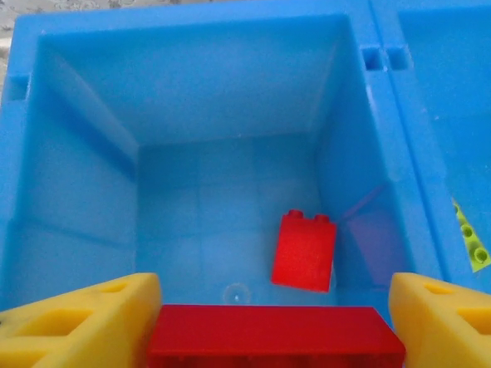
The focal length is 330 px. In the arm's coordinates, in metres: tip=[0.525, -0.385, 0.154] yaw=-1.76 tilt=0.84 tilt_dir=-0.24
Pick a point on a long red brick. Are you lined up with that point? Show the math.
Long red brick: at (274, 336)
Spot straight below the gripper: (263, 298)
Offset right in the image ~ -0.001 m
Offset up in the image ~ -0.010 m
Image right, in the arm's axes = (cos(yaw), sin(yaw)) = (cos(-1.76), sin(-1.76)) = (-0.188, -0.982)
Image up, in the arm's axes = (-sin(yaw), cos(yaw)) = (0.982, -0.188)
Move = offset right * image right + offset up * image up = -0.001 * (-0.188, -0.982) + (-0.010) * (0.982, -0.188) = (-0.010, 0.003) m
Goal = tip + move = (0.525, -0.385) + (-0.010, 0.003) = (0.515, -0.382) m
Distance to move = sqrt((-0.010)**2 + 0.003**2) = 0.010 m
Lined up (within 0.02 m)? 0.010 < 0.02, so yes
